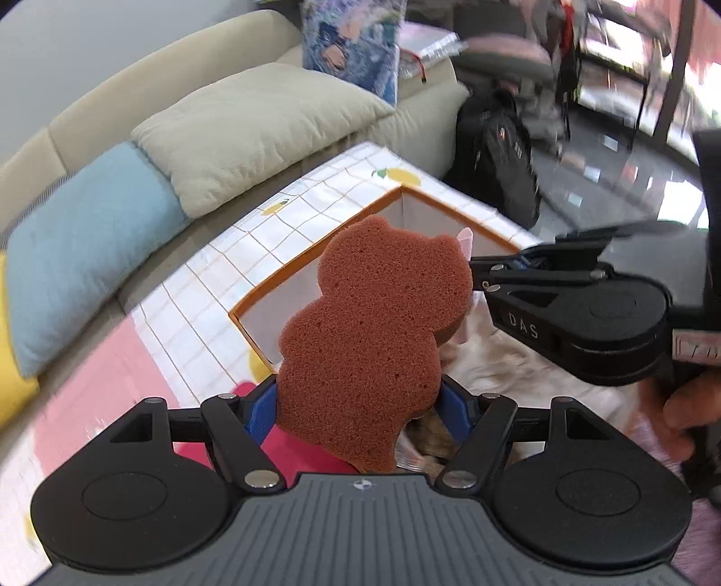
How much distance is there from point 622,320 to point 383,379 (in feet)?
0.292

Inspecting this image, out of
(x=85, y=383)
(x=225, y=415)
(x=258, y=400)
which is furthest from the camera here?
(x=85, y=383)

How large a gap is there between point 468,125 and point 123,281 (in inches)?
32.28

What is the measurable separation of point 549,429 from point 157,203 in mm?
555

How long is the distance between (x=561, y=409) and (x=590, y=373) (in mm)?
21

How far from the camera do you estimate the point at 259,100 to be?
523 mm

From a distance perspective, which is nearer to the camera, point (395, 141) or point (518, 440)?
point (518, 440)

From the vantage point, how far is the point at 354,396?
0.125m

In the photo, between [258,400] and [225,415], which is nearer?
[225,415]

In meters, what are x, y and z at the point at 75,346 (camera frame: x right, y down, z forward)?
(-0.474, 0.075, 0.400)

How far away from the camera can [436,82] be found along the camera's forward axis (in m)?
0.743

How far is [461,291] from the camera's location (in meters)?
0.139

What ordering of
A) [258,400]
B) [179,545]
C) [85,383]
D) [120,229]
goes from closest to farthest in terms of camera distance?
1. [179,545]
2. [258,400]
3. [85,383]
4. [120,229]

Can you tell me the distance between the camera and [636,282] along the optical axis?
91 millimetres

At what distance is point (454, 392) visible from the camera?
0.377ft

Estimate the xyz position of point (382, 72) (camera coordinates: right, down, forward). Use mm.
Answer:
(45, -519, 634)

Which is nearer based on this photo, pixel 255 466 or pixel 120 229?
pixel 255 466

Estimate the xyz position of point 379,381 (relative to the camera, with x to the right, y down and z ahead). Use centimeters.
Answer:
(0.7, 3.0, 12.6)

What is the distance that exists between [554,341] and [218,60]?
4.135 ft

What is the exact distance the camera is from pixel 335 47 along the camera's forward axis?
63.2cm

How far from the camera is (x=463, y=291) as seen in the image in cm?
13.9

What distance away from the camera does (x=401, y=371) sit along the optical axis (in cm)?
12.6

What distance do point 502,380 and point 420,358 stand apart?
15.7 centimetres
